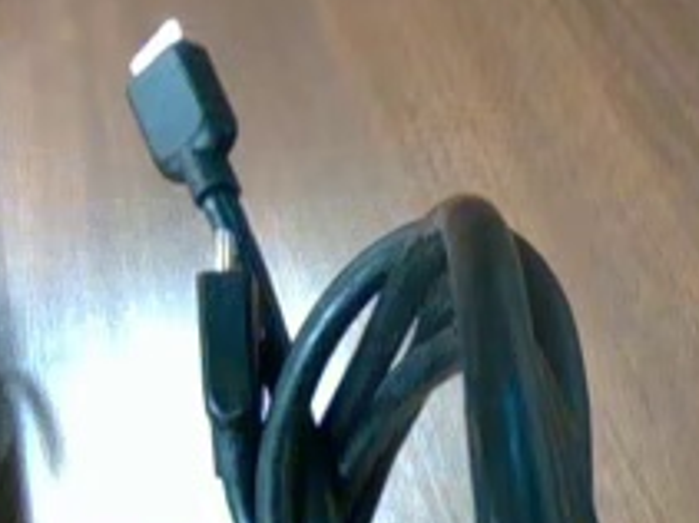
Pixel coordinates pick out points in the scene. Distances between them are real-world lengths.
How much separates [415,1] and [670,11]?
13.2cm

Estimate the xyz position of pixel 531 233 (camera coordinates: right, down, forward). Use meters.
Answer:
(0.072, -0.011, 0.422)

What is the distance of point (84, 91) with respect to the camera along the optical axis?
62.7 cm

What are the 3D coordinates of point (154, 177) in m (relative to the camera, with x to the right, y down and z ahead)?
(-0.090, -0.039, 0.561)

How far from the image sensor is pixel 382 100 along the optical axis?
1.656 feet

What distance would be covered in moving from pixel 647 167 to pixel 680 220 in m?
0.030

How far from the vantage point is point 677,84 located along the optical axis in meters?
0.422

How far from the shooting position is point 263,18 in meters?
0.582

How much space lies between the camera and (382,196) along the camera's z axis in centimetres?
47.4

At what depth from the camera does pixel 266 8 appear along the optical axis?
58.5 centimetres

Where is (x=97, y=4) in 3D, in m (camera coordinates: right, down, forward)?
(-0.134, -0.142, 0.666)

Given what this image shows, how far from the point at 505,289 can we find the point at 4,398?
1.517ft

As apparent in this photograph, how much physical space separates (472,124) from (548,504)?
1.287 feet

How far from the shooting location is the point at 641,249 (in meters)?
0.391

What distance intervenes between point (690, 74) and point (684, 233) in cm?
7.5

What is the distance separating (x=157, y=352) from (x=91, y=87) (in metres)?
0.190

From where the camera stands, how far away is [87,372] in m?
0.513

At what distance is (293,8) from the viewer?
0.574 m
